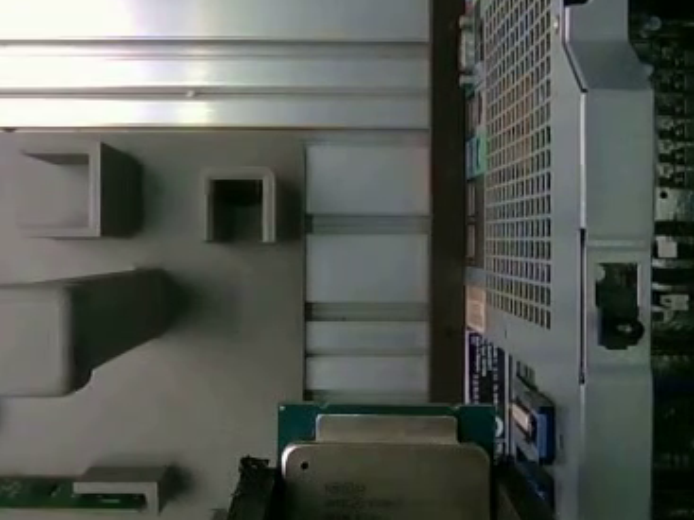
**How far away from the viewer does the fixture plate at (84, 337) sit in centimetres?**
Around 20.7 centimetres.

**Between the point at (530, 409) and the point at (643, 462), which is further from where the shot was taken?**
The point at (530, 409).

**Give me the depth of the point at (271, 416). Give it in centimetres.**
Around 33.8 centimetres.

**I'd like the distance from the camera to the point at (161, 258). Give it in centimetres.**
Around 33.5 centimetres.

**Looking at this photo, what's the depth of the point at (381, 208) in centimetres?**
Around 33.9 centimetres.

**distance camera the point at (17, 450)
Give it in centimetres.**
Around 33.5 centimetres.

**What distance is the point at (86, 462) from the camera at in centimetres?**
Around 33.6 centimetres.

